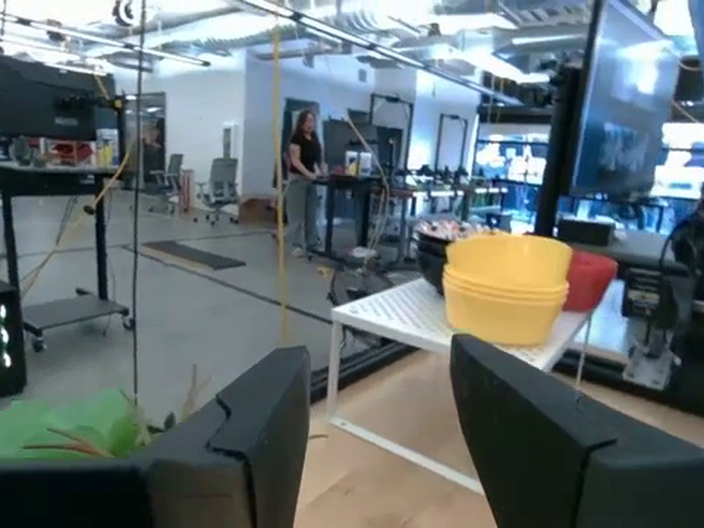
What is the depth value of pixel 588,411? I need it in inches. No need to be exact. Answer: Its depth is about 3 in.
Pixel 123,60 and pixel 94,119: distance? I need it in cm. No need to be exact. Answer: 285 cm or so.
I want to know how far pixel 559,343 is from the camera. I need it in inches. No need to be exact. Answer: Its depth is about 19 in.
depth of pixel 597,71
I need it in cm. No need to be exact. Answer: Depth: 103 cm.
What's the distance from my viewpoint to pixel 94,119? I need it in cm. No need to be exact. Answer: I'd say 247 cm.
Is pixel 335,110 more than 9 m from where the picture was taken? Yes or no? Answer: No
